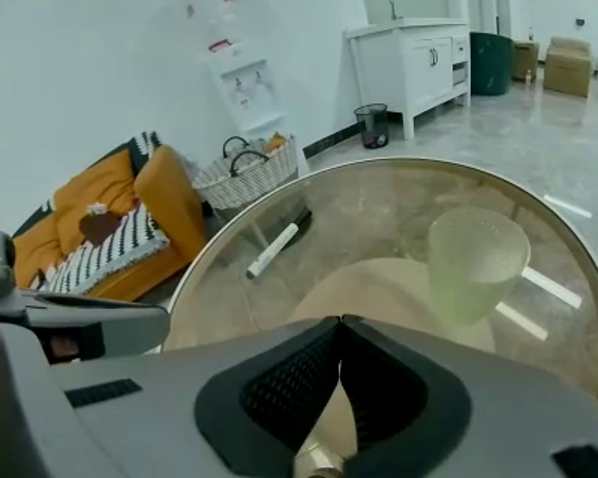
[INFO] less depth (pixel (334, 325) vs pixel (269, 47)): pixel (334, 325)
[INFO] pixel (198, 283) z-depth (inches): 15.8
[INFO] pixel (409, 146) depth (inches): 52.5
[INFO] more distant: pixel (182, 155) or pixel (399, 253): pixel (182, 155)
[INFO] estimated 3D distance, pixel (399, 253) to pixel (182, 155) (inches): 53.5
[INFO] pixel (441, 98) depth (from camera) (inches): 52.1
